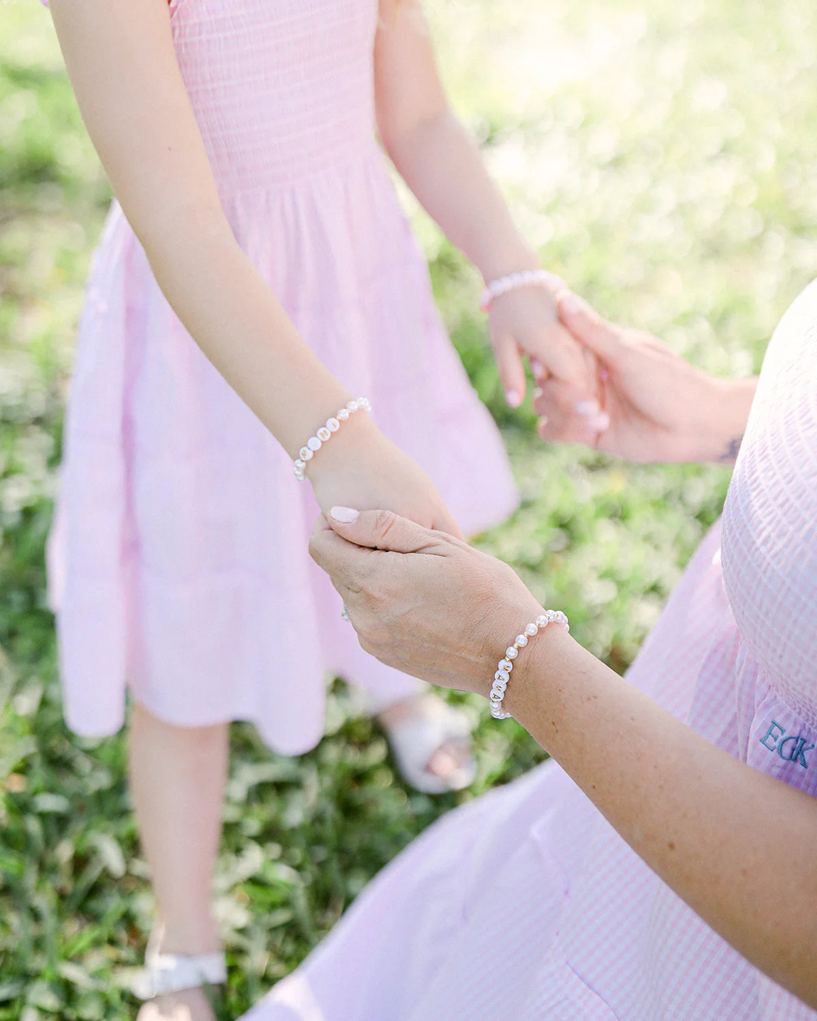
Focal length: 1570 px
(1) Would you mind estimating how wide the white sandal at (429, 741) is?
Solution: about 6.9 centimeters
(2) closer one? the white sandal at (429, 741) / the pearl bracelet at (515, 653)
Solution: the pearl bracelet
